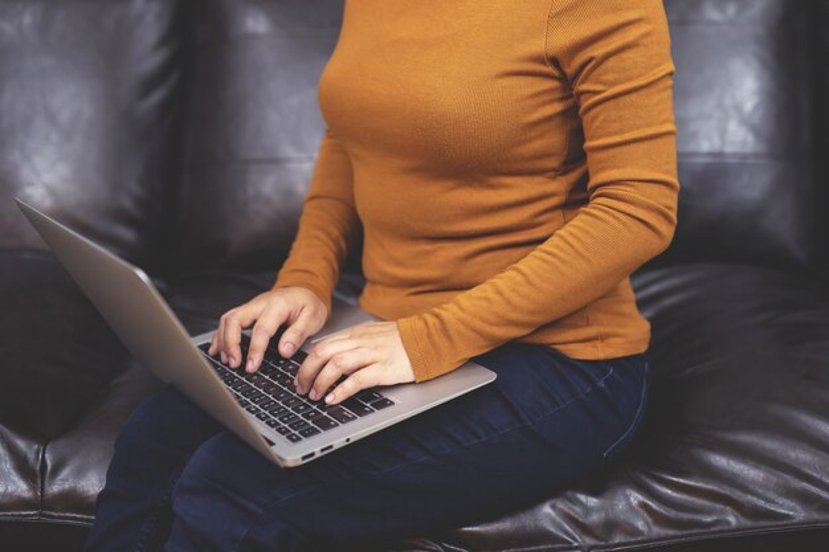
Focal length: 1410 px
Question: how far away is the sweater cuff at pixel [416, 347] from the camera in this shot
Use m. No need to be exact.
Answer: Depth: 1.4m.

